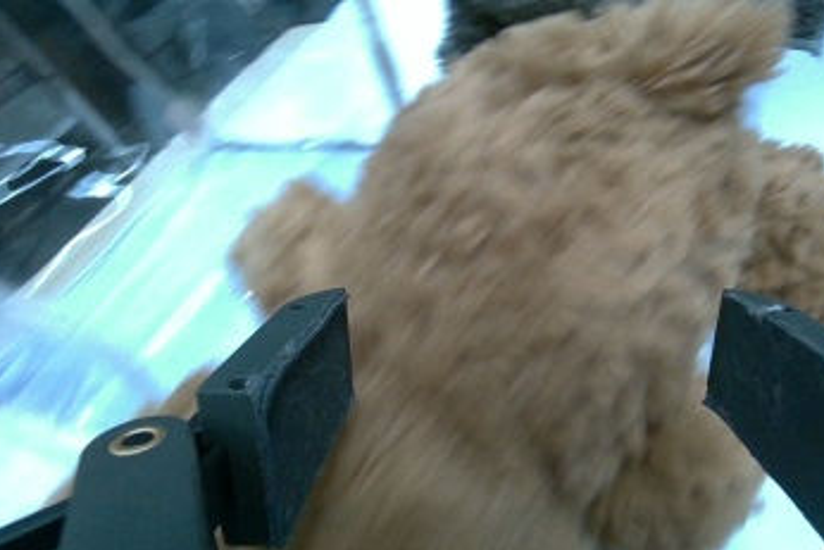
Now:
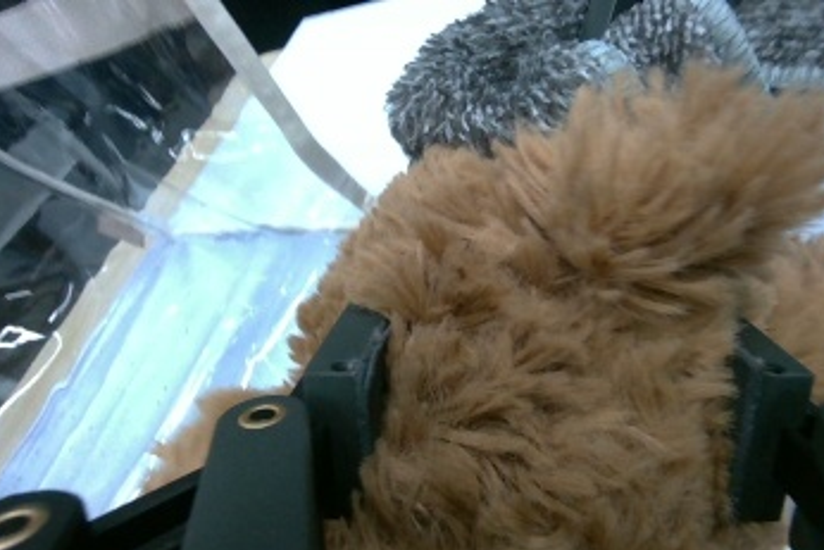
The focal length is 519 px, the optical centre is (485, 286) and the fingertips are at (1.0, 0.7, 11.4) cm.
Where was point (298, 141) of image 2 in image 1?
[372, 42]
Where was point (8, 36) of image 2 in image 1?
out of view
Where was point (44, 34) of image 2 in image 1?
out of view
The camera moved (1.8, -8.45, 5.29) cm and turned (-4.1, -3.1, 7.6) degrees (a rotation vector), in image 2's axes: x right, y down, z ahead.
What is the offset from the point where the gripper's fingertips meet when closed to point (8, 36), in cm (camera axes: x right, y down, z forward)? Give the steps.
In image 1: out of view, so can't triangulate
Depth ≈ 21.9 cm
Right of the camera ≈ -20.3 cm
Down from the camera ≈ -10.6 cm
Offset = (right, down, depth) - fingertips = (-20.3, -10.6, 21.9) - (1.0, 0.7, 11.4) = (-21.3, -11.3, 10.5) cm
Between the fingers? no
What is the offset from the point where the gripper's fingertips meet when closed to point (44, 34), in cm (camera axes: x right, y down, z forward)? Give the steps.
In image 1: out of view, so can't triangulate
Depth ≈ 21.8 cm
Right of the camera ≈ -18.7 cm
Down from the camera ≈ -10.7 cm
Offset = (right, down, depth) - fingertips = (-18.7, -10.7, 21.8) - (1.0, 0.7, 11.4) = (-19.7, -11.4, 10.4) cm
Between the fingers? no
